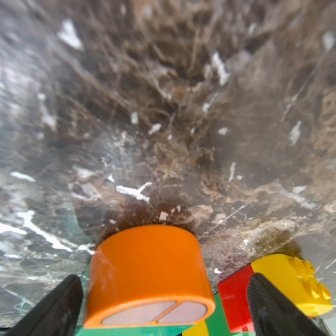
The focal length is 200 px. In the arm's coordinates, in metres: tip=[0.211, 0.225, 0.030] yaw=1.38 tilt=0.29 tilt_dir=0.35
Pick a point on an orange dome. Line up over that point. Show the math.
Orange dome: pixel (146, 272)
Spot straight below the gripper: (166, 285)
Gap right in the picture ≈ -0.008 m
Gap up in the picture ≈ 0.017 m
Picture right, in the arm's axes = (cos(yaw), sin(yaw)) = (cos(1.38), sin(1.38)) = (0.190, 0.982)
Picture up, in the arm's axes = (-sin(yaw), cos(yaw)) = (-0.982, 0.190)
Move = gap right · picture right + gap up · picture up = -0.008 · (0.190, 0.982) + 0.017 · (-0.982, 0.190) = (-0.018, -0.005) m
Goal = tip + move = (0.211, 0.225) + (-0.018, -0.005) = (0.193, 0.220) m
Length of the move = √((-0.018)² + (-0.005)²) = 0.019 m
Lined up before the move (within 0.02 m)? 0.019 < 0.02, so yes
